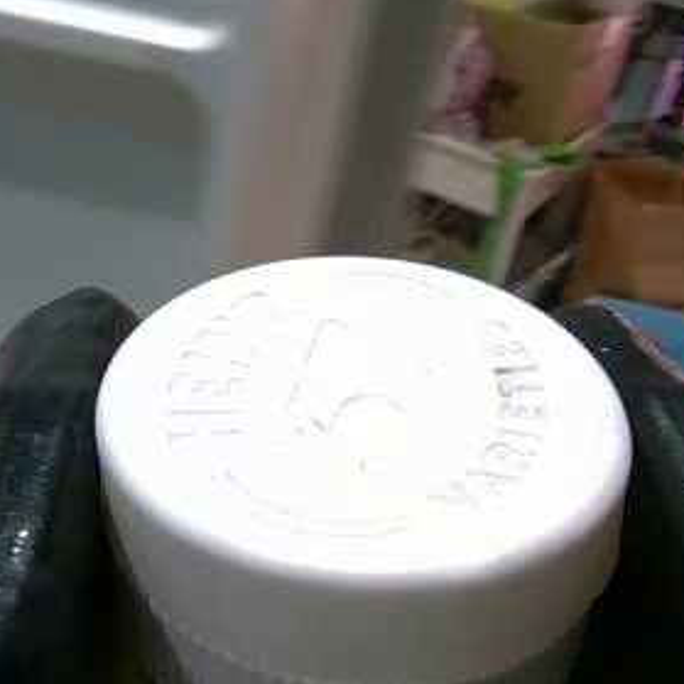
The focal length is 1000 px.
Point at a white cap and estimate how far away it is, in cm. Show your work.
Location: (366, 459)
Edge pixels: (111, 517), (619, 517)
Size in pixels = 619 - 111 = 508 px
True size ≈ 3.3 cm
Depth = focal length · true size / size in pixels = 1000 · 3.3 / 508 = 6.5 cm
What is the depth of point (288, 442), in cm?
6.6
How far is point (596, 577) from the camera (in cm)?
6.6
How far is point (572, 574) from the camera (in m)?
0.06
